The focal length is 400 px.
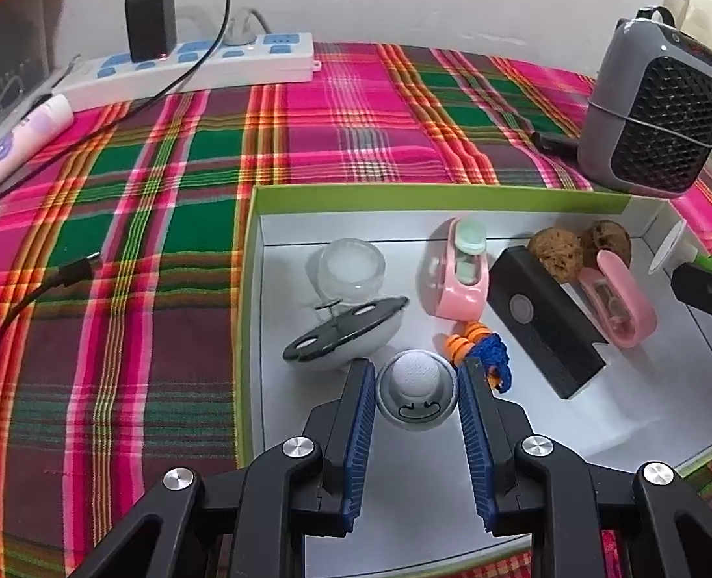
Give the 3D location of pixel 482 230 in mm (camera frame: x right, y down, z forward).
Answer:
(56, -26, 172)

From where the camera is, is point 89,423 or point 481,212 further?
point 481,212

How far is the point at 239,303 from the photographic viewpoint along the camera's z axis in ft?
0.405

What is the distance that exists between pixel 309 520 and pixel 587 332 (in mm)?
119

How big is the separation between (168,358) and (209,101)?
0.728 ft

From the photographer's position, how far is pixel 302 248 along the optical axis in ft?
0.605

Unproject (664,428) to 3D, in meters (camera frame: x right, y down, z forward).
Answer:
(0.137, 0.067, 0.134)

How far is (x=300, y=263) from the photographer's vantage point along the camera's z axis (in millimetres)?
180

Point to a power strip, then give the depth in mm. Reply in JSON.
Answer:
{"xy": [181, 63], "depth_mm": 276}

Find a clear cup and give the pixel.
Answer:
(354,271)

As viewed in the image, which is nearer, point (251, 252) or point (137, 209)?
point (251, 252)

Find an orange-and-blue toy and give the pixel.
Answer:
[480, 350]

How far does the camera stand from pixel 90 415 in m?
0.128

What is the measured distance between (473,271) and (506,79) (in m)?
0.322

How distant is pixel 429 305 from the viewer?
0.561 feet

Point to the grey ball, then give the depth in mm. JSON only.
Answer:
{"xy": [418, 393], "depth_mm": 102}

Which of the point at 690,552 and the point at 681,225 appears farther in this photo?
the point at 681,225

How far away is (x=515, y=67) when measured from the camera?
40.5 centimetres

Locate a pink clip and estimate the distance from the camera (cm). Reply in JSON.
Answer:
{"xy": [617, 302], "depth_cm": 16.0}

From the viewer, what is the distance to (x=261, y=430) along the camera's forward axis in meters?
0.127

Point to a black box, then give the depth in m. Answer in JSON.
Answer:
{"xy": [544, 320], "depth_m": 0.144}

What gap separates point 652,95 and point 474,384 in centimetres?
22.6

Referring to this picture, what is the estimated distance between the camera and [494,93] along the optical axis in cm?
33.7
